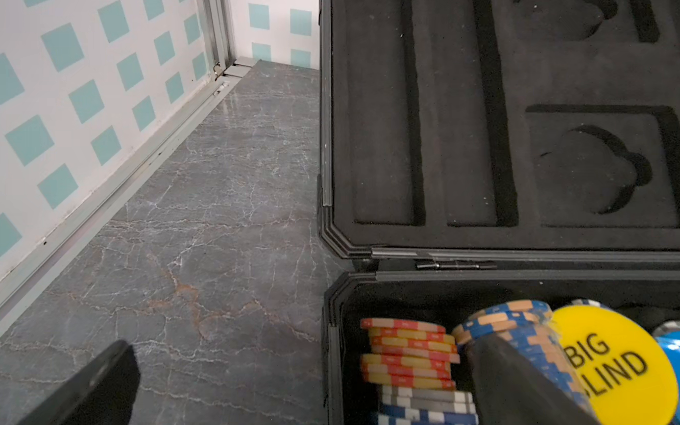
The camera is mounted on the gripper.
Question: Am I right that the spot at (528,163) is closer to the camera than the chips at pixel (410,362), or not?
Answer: No.

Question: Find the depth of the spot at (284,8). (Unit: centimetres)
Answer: 39.8 cm from the camera.

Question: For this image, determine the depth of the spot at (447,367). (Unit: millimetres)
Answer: Around 158 mm.

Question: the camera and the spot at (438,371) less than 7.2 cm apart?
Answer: No.

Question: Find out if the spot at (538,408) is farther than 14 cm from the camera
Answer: No.

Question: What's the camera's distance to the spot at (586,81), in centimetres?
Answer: Estimated at 21.6 cm.

